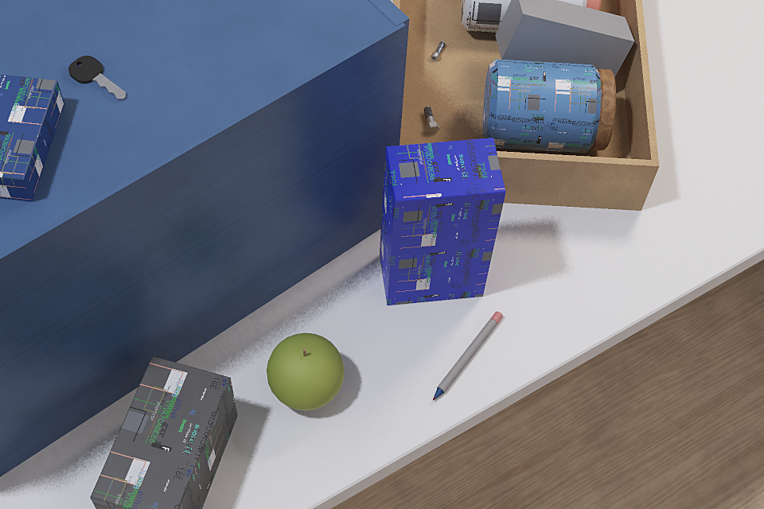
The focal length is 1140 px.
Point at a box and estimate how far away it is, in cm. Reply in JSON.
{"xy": [439, 219], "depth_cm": 95.8}
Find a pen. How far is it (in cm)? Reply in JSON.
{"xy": [468, 354], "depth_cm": 103.9}
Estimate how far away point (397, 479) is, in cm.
173.9
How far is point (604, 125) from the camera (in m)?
1.112
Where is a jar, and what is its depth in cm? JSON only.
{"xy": [548, 106], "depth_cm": 110.3}
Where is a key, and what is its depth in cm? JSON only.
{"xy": [94, 74], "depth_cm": 84.7}
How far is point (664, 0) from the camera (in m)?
1.297
